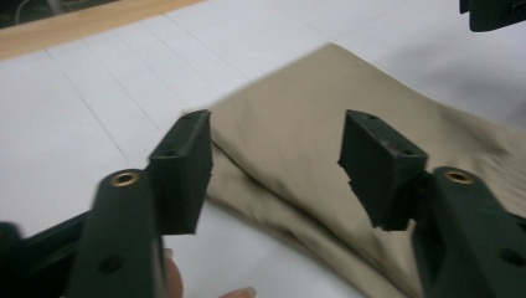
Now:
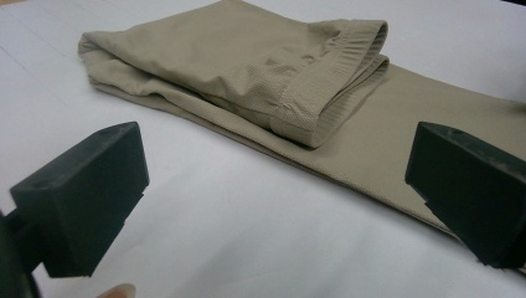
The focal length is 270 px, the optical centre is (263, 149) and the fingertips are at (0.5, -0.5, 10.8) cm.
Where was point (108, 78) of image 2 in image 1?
[223, 194]
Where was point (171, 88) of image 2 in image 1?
[303, 223]
